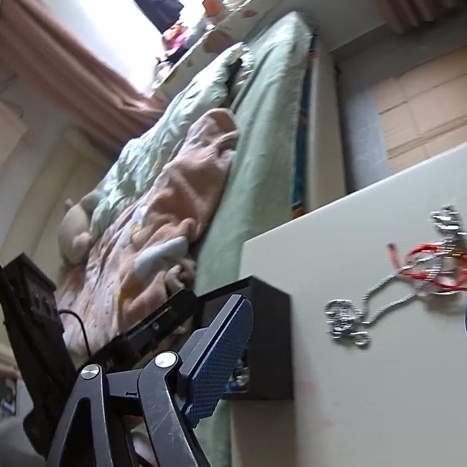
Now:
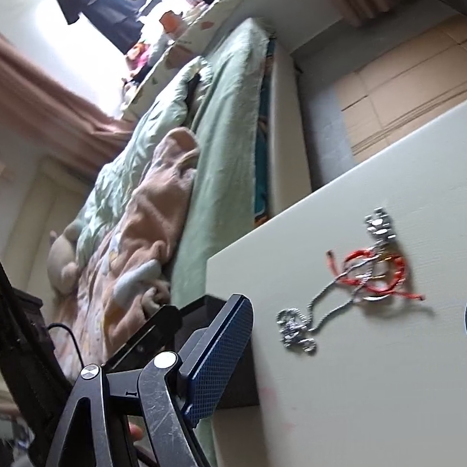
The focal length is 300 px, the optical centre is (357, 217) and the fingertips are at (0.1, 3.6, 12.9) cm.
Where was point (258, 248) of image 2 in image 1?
[303, 236]
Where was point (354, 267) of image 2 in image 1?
[419, 261]
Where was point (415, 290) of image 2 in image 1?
out of view
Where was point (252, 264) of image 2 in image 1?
[295, 251]
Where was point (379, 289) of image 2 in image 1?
[447, 284]
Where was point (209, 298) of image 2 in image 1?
[254, 280]
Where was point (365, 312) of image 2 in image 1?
[429, 307]
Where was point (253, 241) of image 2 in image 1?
[298, 229]
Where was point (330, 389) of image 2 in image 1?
[381, 385]
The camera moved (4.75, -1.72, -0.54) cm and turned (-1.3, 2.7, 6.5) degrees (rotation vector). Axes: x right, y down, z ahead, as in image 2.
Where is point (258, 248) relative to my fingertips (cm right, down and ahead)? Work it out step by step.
Match in image 1: (303, 236)
Lens distortion: too large to triangulate
Depth ~ 35.0 cm
Right of the camera ~ -12.1 cm
Down from the camera ~ 3.8 cm
Offset = (right, down, depth) - fingertips = (-12.1, 3.8, 35.0) - (0.1, 3.6, 12.9) = (-12.2, 0.2, 22.1) cm
Between the fingers? no
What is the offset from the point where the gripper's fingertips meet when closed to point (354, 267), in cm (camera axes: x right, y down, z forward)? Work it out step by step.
Match in image 1: (419, 261)
Lens distortion: small
Without the rotation = (419, 261) rotated by (1.3, -2.7, -6.5) degrees = (408, 247)
Shift in x = 408 - 354 = 54 px
Pixels from centre = 408 - 357 = 51 px
Depth = (focal length * move right - pixels from centre * move ahead) / shift = (300 * 4.75 - 51 * (-0.54)) / 54 = (1425 - (-27.54)) / 54 = 1452.54 / 54 = 26.9 cm
Right of the camera = (x - centre x) * depth / focal length = (354 - 357) * 26.9 / 300 = -0.3 cm
Down from the camera = (y - centre y) * depth / focal length = (267 - 217) * 26.9 / 300 = 4.5 cm
Offset = (right, down, depth) - fingertips = (-0.3, 4.5, 26.9) - (0.1, 3.6, 12.9) = (-0.4, 0.9, 14.0) cm
Between the fingers? no
